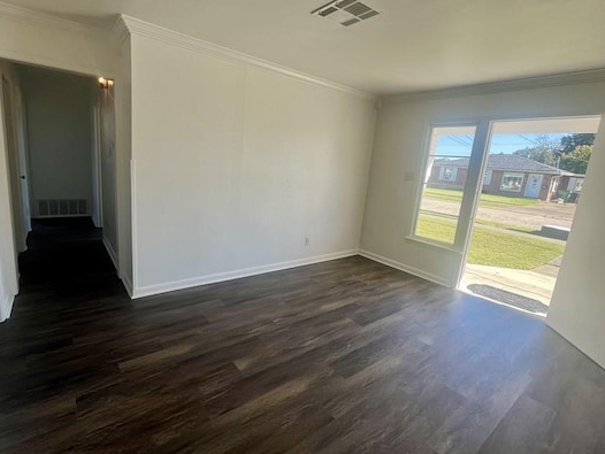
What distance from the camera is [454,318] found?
339 cm

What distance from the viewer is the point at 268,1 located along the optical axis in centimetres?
208

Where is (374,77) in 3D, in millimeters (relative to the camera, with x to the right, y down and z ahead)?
(876, -1865, 3790)

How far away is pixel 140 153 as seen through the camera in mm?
2784

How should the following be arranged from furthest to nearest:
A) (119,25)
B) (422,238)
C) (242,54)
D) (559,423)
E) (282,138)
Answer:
(422,238) → (282,138) → (242,54) → (119,25) → (559,423)

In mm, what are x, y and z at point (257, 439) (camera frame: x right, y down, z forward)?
(-259, 1168, 1718)

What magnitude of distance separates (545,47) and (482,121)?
1.31 metres

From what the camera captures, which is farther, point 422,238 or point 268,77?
point 422,238

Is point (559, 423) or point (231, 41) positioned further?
point (231, 41)

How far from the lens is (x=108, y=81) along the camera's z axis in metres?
3.33

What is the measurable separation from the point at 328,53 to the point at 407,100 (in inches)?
77.9

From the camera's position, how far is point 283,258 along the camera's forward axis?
14.3ft

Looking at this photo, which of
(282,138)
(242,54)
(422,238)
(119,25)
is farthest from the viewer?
(422,238)

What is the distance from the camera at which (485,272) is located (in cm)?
472

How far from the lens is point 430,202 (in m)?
4.52

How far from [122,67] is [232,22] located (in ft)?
4.10

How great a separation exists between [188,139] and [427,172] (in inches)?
130

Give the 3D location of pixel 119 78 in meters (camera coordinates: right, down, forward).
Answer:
(-1.86, -1.50, 2.89)

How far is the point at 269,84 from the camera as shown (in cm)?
356

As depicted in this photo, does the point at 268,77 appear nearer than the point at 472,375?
No

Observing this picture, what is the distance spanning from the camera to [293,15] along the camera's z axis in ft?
7.44

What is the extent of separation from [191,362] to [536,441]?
7.33 feet

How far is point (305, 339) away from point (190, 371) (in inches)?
39.0
